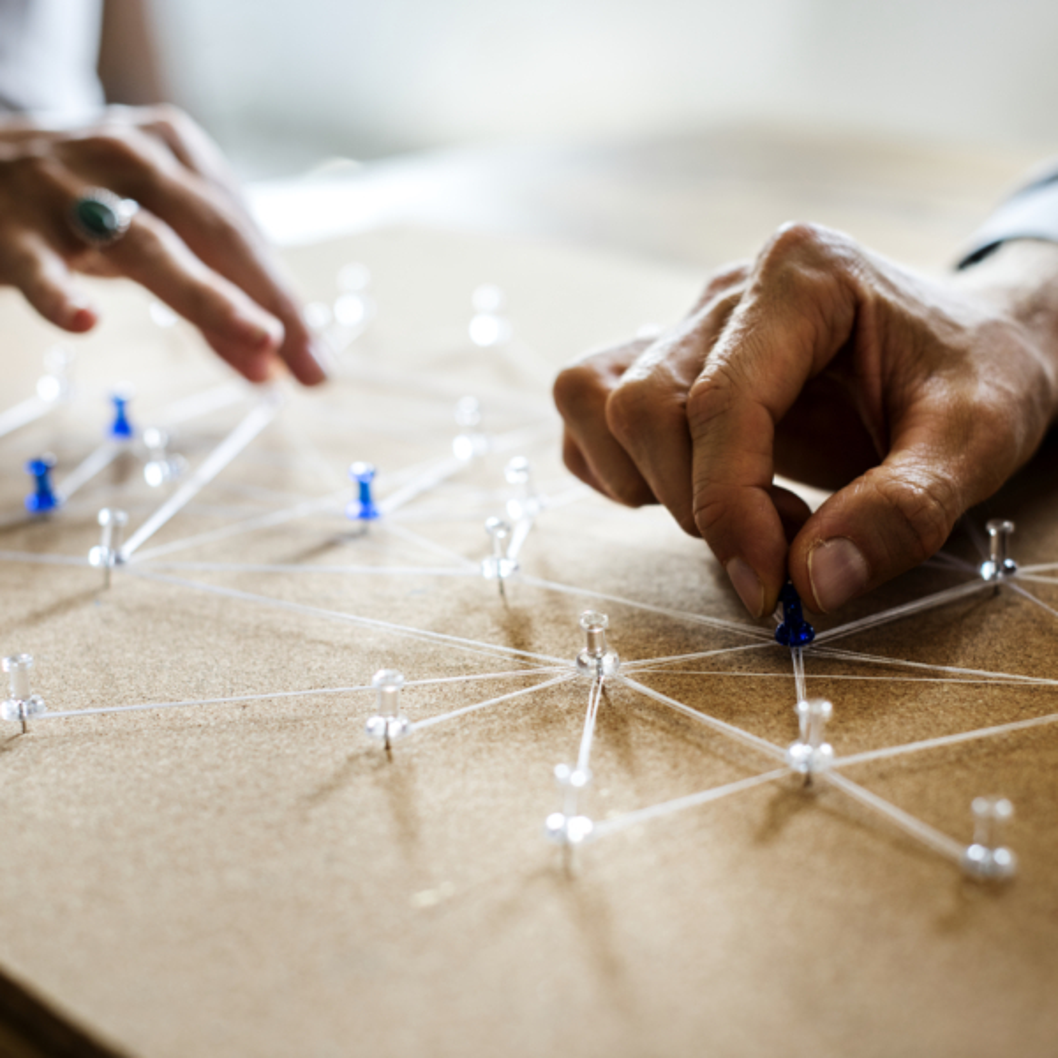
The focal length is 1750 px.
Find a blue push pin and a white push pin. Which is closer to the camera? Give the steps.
Blue push pin: pixel (792, 621), depth: about 38.1 cm
White push pin: pixel (990, 841), depth: about 31.4 cm
Depths: 31.4 < 38.1
Closer: white push pin
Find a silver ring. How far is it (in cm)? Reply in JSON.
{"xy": [103, 216], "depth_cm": 55.0}
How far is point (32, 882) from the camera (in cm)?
31.9
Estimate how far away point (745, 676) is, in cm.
37.2
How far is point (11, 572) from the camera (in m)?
0.430
